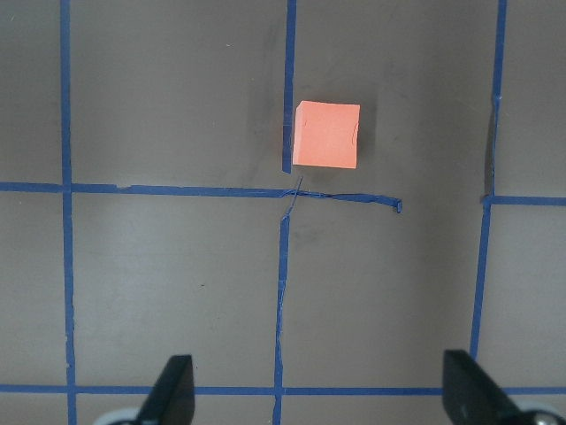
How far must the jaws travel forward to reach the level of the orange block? 10.2 inches
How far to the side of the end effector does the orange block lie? Right by 1.0 inches
